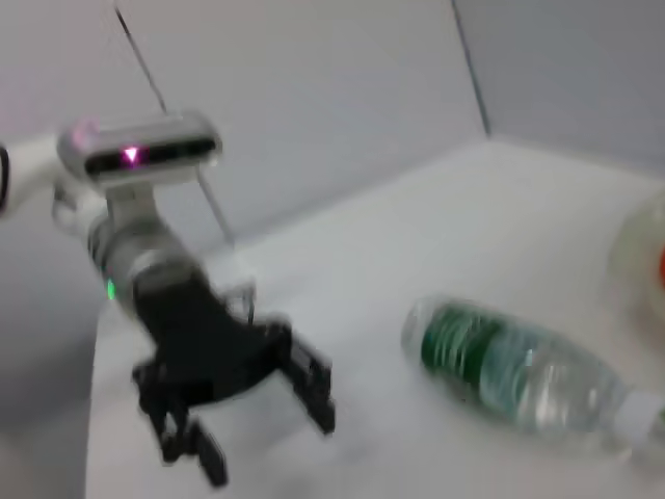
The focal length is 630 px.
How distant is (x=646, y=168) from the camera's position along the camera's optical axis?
0.641 metres

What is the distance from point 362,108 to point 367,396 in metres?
0.479

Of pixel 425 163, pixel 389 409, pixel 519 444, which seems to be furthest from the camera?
pixel 425 163

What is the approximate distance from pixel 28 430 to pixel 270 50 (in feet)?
1.983

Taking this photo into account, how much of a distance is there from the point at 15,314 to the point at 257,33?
1.532ft

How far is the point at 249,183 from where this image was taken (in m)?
0.845

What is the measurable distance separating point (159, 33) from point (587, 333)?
58.3cm

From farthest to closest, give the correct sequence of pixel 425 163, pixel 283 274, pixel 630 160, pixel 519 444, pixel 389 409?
pixel 425 163
pixel 283 274
pixel 630 160
pixel 389 409
pixel 519 444

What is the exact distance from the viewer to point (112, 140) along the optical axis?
0.397 meters

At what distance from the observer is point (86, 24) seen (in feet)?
2.371

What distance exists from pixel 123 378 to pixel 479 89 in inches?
23.22

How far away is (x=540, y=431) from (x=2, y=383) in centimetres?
72.3

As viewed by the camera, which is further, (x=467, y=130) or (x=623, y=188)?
(x=467, y=130)

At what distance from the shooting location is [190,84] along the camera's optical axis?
2.569ft

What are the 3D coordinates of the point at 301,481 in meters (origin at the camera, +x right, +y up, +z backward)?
(-0.026, -0.157, -0.429)

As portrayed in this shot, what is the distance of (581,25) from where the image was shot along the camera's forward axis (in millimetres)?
632

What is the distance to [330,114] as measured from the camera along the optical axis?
2.775 ft

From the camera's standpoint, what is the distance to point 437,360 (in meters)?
0.412

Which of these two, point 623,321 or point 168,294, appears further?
point 623,321

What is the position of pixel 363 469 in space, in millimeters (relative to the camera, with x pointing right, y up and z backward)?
(16, -145, -419)

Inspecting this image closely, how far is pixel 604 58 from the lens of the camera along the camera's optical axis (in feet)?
2.048

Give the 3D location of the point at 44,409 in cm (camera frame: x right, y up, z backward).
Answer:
(-39.9, -21.4, -85.9)

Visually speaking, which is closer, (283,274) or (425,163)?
(283,274)
